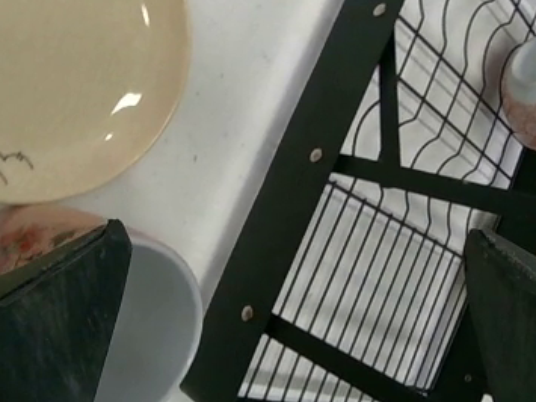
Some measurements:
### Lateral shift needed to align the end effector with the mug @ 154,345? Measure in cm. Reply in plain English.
Lining my fingers up with the mug @ 154,345 takes a sideways move of 6.2 cm to the left.

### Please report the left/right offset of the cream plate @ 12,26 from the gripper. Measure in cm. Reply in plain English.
Lining my fingers up with the cream plate @ 12,26 takes a sideways move of 13.2 cm to the left.

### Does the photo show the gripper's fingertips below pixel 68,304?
No.

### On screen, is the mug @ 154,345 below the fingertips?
Yes.

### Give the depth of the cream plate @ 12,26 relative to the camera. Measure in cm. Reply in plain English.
In camera coordinates, the cream plate @ 12,26 has a depth of 26.2 cm.

